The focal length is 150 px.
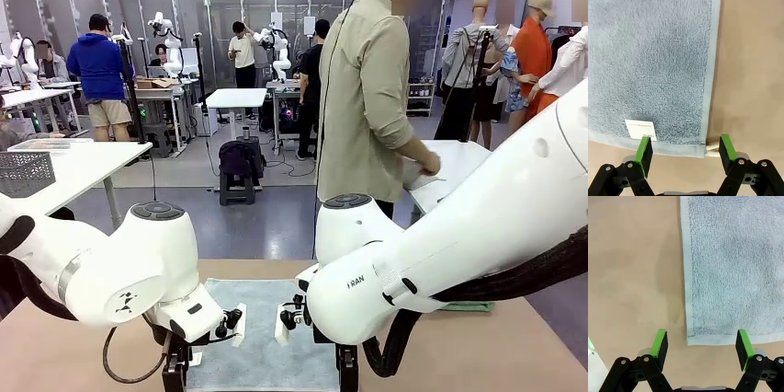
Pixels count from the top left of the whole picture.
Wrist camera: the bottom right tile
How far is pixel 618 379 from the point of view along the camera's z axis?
0.253 ft

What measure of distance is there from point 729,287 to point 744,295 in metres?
0.02

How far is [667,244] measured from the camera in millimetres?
125

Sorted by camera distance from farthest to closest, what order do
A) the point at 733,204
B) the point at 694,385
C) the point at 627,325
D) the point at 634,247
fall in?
the point at 694,385
the point at 627,325
the point at 634,247
the point at 733,204

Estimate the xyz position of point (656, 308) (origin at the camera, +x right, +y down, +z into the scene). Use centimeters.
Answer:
(-3.1, 1.6, 15.4)

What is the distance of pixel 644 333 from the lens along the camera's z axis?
171mm

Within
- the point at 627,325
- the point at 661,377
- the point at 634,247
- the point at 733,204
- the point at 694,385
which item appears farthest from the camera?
the point at 694,385

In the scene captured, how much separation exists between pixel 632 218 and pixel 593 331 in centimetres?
15.9

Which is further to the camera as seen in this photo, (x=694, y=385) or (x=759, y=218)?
(x=694, y=385)

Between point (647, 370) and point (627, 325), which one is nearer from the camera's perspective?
point (647, 370)

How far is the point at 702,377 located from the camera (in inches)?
8.02

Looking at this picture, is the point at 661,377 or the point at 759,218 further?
the point at 759,218

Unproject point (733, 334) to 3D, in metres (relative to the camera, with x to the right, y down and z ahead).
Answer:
(0.054, 0.047, 0.162)

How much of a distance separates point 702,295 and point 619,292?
88 mm

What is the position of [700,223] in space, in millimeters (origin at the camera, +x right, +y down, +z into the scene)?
(12, -59, 115)

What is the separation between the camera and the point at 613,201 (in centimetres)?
10.9

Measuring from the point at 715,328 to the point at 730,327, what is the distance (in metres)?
0.02

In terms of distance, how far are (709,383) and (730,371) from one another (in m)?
0.05

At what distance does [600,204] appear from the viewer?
0.360 feet

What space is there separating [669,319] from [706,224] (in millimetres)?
103

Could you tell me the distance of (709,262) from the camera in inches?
5.08

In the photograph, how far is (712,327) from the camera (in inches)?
6.26

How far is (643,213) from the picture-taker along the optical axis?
0.11 meters
